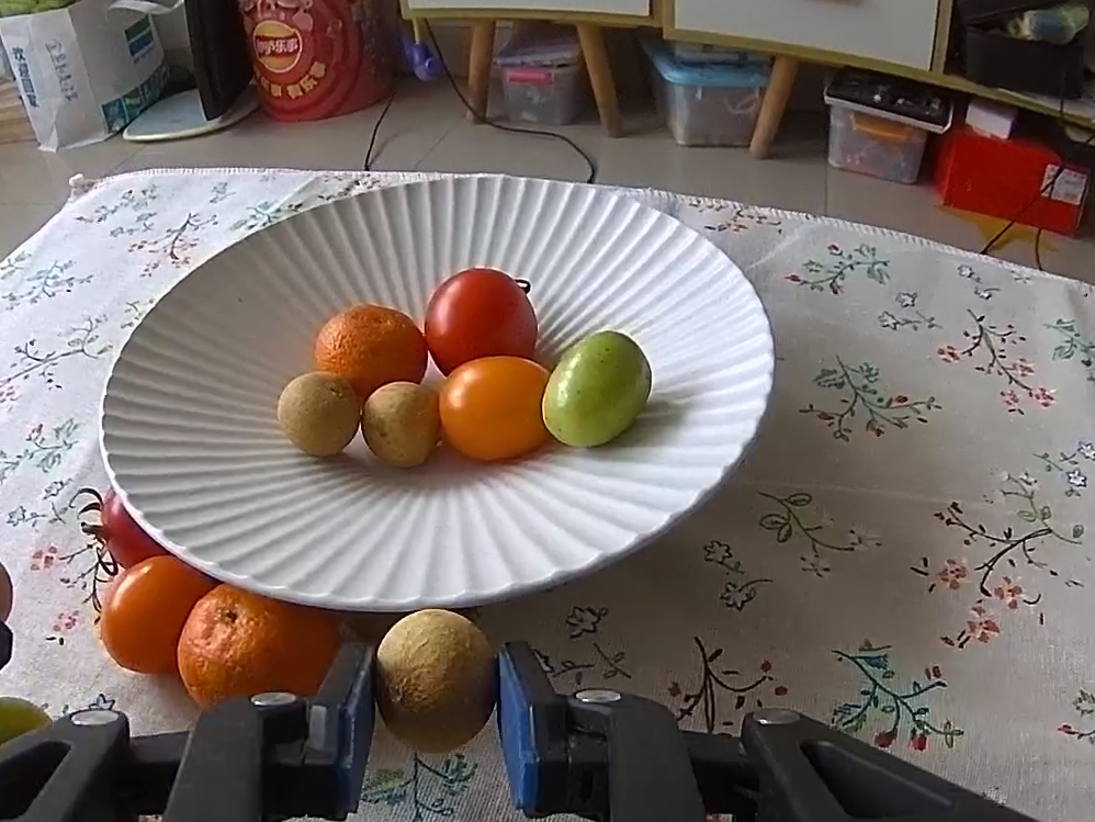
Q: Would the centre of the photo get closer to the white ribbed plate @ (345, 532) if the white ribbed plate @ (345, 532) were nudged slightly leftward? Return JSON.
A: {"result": "no"}
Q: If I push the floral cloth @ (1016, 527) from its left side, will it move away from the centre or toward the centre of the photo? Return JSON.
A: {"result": "away from the centre"}
